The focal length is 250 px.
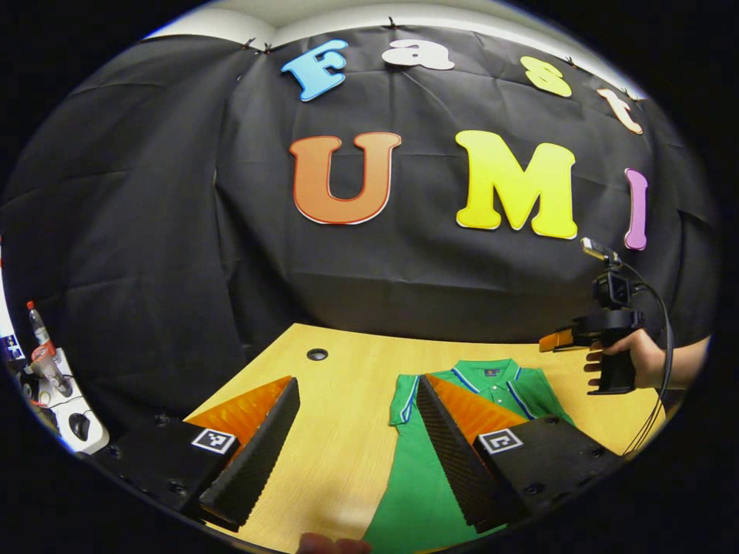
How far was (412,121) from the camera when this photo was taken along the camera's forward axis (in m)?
0.493

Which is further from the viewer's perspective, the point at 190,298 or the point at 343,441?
the point at 190,298

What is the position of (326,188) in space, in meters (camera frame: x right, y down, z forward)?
(-0.109, -0.254, 0.581)

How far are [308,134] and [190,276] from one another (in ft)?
1.798

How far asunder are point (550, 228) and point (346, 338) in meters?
0.616

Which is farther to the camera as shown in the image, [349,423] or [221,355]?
[221,355]

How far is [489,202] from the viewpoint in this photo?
0.504 meters

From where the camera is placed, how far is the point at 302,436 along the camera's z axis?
0.291 metres

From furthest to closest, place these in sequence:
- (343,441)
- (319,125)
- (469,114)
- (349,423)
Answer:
(319,125), (469,114), (349,423), (343,441)

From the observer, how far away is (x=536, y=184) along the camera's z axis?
458mm

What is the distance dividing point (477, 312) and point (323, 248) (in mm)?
434

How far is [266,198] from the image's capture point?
0.596m

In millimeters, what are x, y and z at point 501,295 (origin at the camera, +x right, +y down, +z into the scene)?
(328, 49, 548)

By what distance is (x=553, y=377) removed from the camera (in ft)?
1.292

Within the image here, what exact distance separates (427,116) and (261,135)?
460 mm

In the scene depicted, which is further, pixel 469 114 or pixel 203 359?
pixel 203 359

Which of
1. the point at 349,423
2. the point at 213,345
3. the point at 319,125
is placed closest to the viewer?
the point at 349,423

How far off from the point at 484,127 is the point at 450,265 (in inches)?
16.46

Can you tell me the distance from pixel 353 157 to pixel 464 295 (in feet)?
1.562

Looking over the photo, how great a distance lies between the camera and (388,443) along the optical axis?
28.7cm

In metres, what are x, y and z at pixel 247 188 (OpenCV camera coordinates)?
(-0.333, -0.280, 0.577)

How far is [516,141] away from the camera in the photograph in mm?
443

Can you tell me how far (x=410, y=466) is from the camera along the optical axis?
24.5 cm
